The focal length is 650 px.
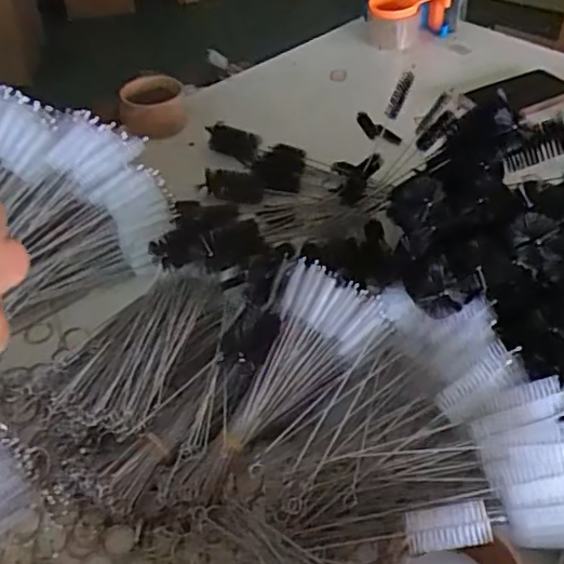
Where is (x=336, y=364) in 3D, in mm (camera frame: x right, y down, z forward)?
(42, 63, 503)

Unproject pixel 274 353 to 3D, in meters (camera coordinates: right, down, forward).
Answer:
(-0.005, 0.055, 0.503)

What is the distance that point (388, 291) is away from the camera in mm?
508

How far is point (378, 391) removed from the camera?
0.485 meters

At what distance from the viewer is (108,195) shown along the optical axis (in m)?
0.631

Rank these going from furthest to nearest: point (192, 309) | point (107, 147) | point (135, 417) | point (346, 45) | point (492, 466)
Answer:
point (346, 45) > point (107, 147) > point (192, 309) > point (135, 417) > point (492, 466)

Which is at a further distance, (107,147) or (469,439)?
(107,147)

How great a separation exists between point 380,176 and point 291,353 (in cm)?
32.6

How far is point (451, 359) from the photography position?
0.487 metres

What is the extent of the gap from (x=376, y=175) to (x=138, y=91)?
35.8 centimetres

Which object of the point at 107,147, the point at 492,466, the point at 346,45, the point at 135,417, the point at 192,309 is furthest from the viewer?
the point at 346,45

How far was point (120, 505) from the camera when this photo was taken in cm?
46.0

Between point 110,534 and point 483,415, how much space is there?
276 mm

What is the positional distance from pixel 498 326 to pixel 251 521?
0.229 metres

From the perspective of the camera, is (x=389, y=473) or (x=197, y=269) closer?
(x=389, y=473)

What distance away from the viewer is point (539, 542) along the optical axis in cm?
43.0

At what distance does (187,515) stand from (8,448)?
147 millimetres

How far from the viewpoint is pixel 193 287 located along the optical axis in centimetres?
58.9

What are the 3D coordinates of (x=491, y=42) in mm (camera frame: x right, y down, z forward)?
(359, -411, 1119)

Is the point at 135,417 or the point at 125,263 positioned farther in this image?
the point at 125,263

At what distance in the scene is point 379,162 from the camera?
75.5 cm

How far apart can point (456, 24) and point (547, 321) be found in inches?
31.52

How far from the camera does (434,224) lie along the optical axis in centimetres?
49.5
